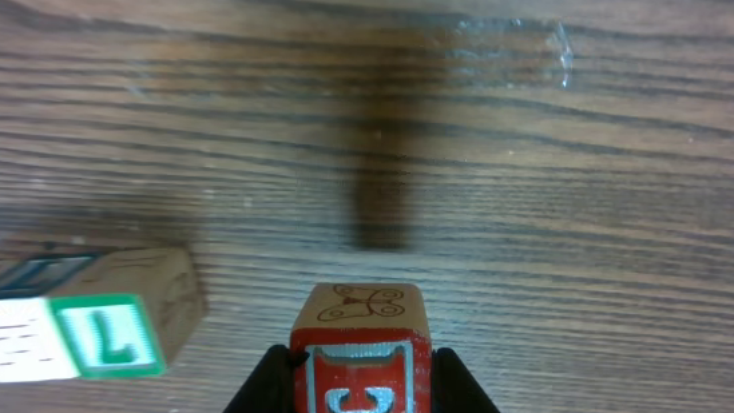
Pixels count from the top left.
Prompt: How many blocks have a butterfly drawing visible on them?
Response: Just one

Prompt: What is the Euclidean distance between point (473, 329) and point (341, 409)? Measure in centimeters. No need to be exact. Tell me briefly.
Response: About 8 cm apart.

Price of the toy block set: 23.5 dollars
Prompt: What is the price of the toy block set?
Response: The toy block set costs 23.5 dollars.

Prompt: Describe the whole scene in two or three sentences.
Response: A camera looks down on a brown surface with dark wood grain and a shiny, clear strip near the top. At the bottom centre, a block with a red face and a butterfly drawing on its wooden top sits between two dark gripper fingers. On the left are more toy blocks, including one with a green-bordered face.

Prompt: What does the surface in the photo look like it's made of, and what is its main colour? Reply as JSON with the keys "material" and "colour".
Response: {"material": "wood", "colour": "brown"}

